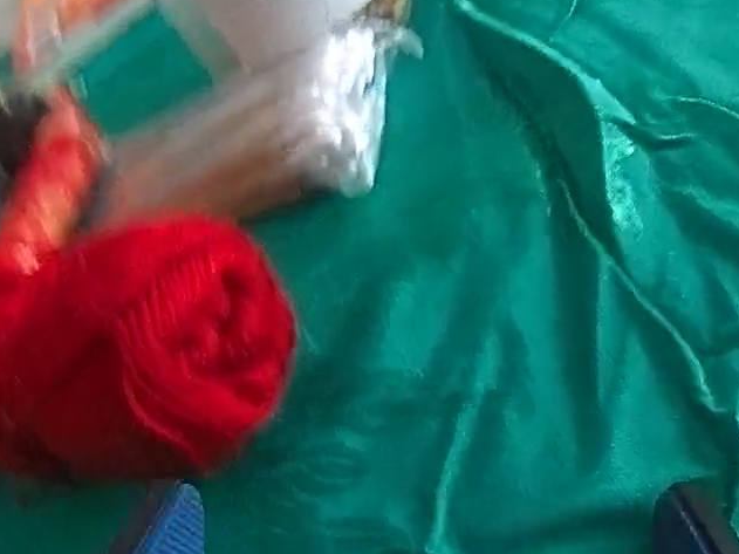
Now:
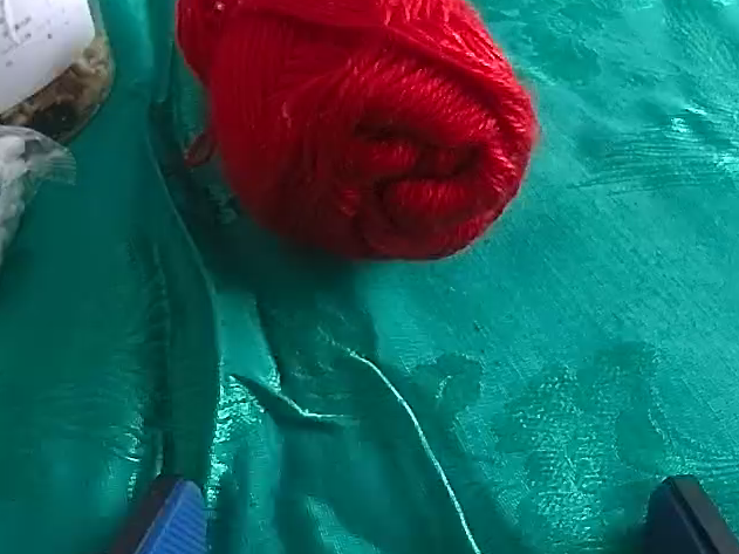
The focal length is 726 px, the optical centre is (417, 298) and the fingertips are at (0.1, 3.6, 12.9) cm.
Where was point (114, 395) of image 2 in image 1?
[516, 164]
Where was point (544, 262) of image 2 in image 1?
out of view
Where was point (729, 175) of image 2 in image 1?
out of view
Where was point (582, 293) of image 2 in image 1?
out of view
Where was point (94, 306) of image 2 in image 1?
[473, 121]
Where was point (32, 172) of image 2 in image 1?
[388, 49]
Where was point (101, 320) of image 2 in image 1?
[483, 127]
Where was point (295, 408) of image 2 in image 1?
[658, 135]
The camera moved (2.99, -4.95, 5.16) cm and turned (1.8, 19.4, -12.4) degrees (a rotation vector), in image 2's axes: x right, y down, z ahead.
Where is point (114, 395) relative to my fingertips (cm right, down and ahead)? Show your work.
In image 1: (516, 164)
Lens distortion: significant, but it mostly cancels in the depth
With the camera's turn undone = (516, 164) rotated by (-1.8, -19.4, 12.4) degrees = (294, 184)
Disparity in y = 184 − 395 = -211 px
Pixels from centre = 184 − 298 = -114 px
Depth = (focal length × move down − pixels from centre × move ahead) / disparity = (726 × (-4.95) − (-114) × 5.16) / (-211) = (-3593.7 − (-588.24)) / (-211) = -3005.46 / (-211) = 14.2 cm
Right of the camera ≈ -6.4 cm
Down from the camera ≈ 2.0 cm
From the fingertips = (right, down, depth) − fingertips = (-6.4, 2.0, 14.2) − (0.1, 3.6, 12.9) = (-6.5, -1.6, 1.3) cm
Between the fingers? no
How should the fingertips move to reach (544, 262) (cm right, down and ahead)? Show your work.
In image 1: out of view, so can't triangulate
Estimated depth ≈ 15.9 cm
Right of the camera = (x − centre x) × depth / focal length = (544 − 417) × 15.9 / 726 = 2.8 cm
Down from the camera = (y − centre y) × depth / focal length = (262 − 298) × 15.9 / 726 = -0.8 cm
From the fingertips = (right, down, depth) − fingertips = (2.8, -0.8, 15.9) − (0.1, 3.6, 12.9) = (2.7, -4.4, 3.0) cm
Between the fingers? no
